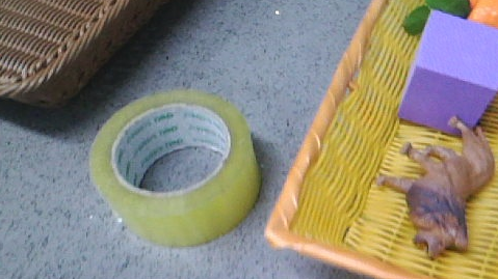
> To blur out the purple box seen at 455,75 for privacy, which half of the image can stay sharp, left or right?
left
> If the tape gets towed away from the middle of the image, which side goes first, left or right?
left
